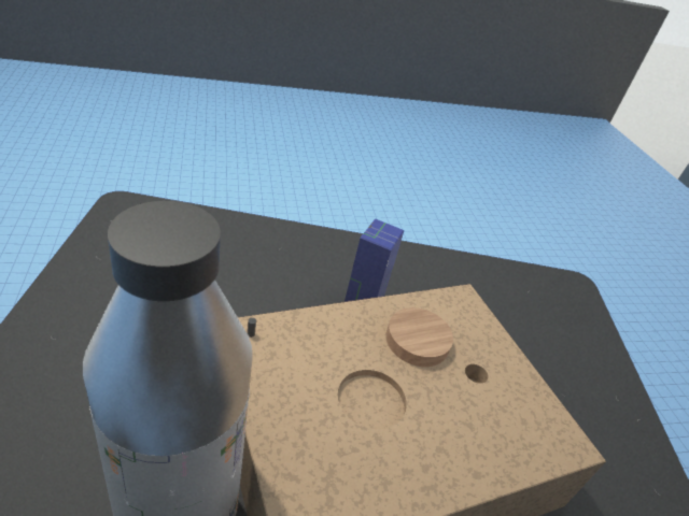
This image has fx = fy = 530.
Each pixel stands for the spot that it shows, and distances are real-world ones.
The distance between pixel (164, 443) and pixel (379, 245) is 19.9 cm.
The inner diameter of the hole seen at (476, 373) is 1.4 cm.
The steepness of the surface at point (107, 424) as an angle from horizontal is 90°.
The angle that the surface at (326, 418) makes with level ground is 0°.
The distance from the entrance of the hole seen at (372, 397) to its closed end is 0.5 cm.
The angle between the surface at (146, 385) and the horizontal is 67°.
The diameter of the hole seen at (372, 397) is 3.6 cm.
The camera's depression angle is 39°.
